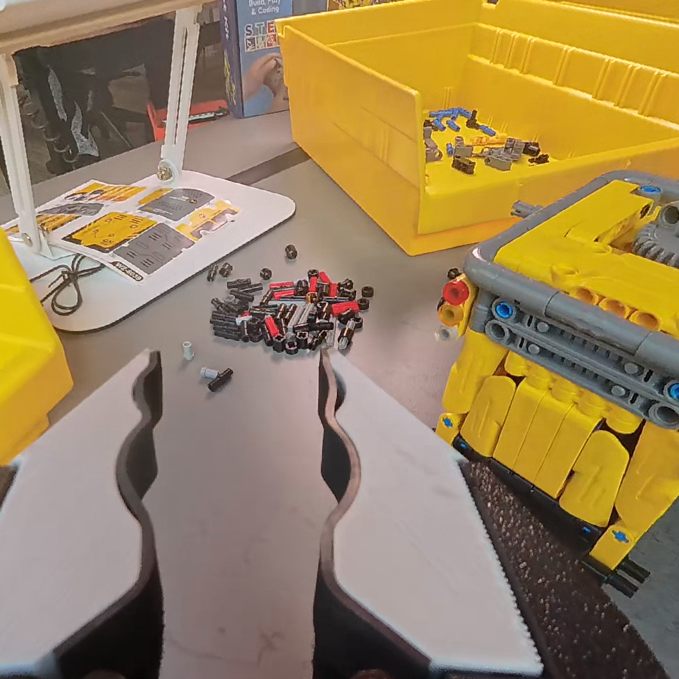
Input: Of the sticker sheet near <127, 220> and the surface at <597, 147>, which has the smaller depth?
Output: sticker sheet near <127, 220>
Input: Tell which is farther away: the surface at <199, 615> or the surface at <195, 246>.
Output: surface at <195, 246>
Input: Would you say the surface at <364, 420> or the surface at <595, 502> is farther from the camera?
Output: surface at <595, 502>
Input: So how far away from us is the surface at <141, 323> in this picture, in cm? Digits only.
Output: 31.4
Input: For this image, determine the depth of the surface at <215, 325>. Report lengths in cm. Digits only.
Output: 30.7
